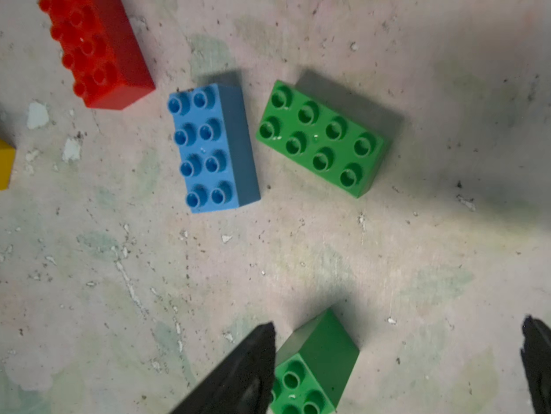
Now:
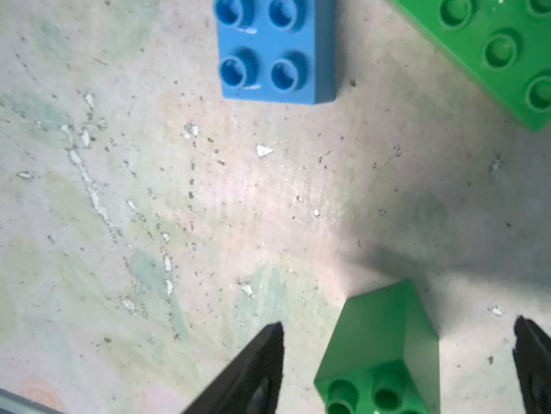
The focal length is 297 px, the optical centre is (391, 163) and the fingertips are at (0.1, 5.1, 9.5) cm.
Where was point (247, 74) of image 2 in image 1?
[200, 199]
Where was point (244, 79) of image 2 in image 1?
[199, 202]
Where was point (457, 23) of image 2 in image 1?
[296, 152]
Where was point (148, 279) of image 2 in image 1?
[167, 342]
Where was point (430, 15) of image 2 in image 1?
[283, 150]
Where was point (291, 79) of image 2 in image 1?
[222, 197]
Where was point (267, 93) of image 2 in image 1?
[211, 207]
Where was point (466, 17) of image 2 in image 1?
[299, 148]
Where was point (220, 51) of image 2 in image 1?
[187, 189]
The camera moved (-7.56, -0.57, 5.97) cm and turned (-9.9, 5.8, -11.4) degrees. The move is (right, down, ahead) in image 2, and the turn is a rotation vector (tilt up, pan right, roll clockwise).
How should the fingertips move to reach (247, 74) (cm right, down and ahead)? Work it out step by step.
Match in image 1: (200, 199)
Lens distortion: small
With the camera's turn undone = (200, 199) rotated by (9.9, -5.8, 11.4) degrees = (155, 104)
Parallax in x = 155 - 247 = -92 px
Pixels from centre = 155 - 391 = -236 px
Depth = (focal length × move right - pixels from centre × move ahead) / parallax = (297 × (-7.56) - (-236) × 5.97) / (-92) = (-2245.32 - (-1408.92)) / (-92) = -836.4 / (-92) = 9.1 cm
Right of the camera ≈ -4.4 cm
Down from the camera ≈ -2.5 cm
From the fingertips = (right, down, depth) - fingertips = (-4.4, -2.5, 9.1) - (0.1, 5.1, 9.5) = (-4.5, -7.6, -0.4) cm
Between the fingers? no
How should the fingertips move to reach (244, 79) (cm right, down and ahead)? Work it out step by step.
Match in image 1: (199, 202)
Lens distortion: small
With the camera's turn undone = (199, 202) rotated by (9.9, -5.8, 11.4) degrees = (153, 107)
Parallax in x = 153 - 244 = -91 px
Pixels from centre = 153 - 391 = -238 px
Depth = (focal length × move right - pixels from centre × move ahead) / parallax = (297 × (-7.56) - (-238) × 5.97) / (-91) = (-2245.32 - (-1420.86)) / (-91) = -824.46 / (-91) = 9.1 cm
Right of the camera ≈ -4.5 cm
Down from the camera ≈ -2.4 cm
From the fingertips = (right, down, depth) - fingertips = (-4.5, -2.4, 9.1) - (0.1, 5.1, 9.5) = (-4.6, -7.5, -0.4) cm
Between the fingers? no
